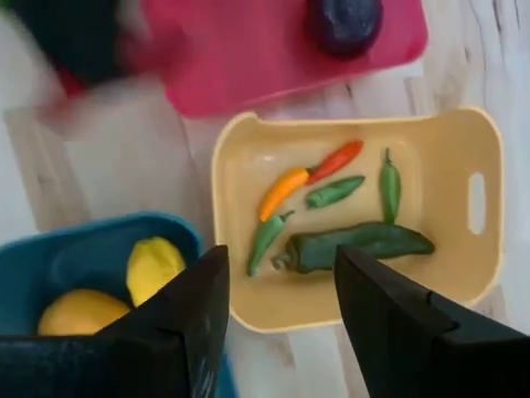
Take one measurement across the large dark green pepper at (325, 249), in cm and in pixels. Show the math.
Real size: about 12.7 cm
Edges: (274, 258), (420, 234)
Apparent size = sqrt((420 - 274)^2 + (258 - 234)^2) = 148 px
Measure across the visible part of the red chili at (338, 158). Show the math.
Real size: about 5.8 cm
Edges: (307, 181), (363, 141)
Apparent size = sqrt((363 - 307)^2 + (181 - 141)^2) = 69 px
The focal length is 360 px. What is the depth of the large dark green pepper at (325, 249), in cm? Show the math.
Distance from the camera = focal length * real size / apparent size = 360 * 12.7 / 148 = 30.9 cm
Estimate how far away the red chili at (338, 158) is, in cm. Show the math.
Distance from the camera = focal length * real size / apparent size = 360 * 5.8 / 69 = 30.3 cm
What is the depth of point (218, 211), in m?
0.228
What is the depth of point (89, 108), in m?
0.283
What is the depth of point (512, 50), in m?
0.329
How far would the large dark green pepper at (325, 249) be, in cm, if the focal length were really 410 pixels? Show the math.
Distance from the camera = focal length * real size / apparent size = 410 * 12.7 / 148 = 35.2 cm
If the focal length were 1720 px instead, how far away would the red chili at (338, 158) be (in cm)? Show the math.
Distance from the camera = focal length * real size / apparent size = 1720 * 5.8 / 69 = 144.6 cm
